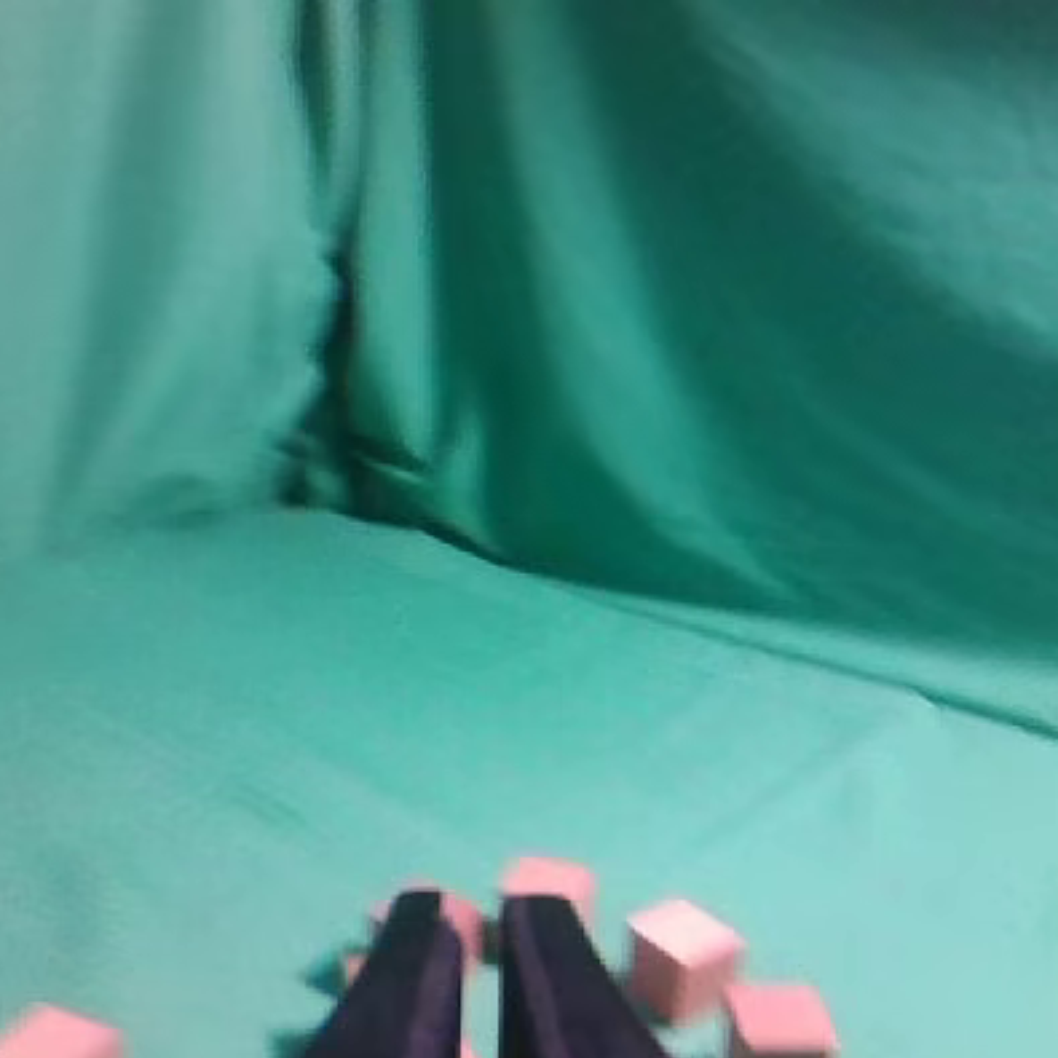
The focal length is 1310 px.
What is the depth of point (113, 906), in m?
0.539
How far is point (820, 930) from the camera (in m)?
0.543
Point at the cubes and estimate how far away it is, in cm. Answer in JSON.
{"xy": [684, 954], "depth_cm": 47.5}
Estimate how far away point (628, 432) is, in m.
0.920
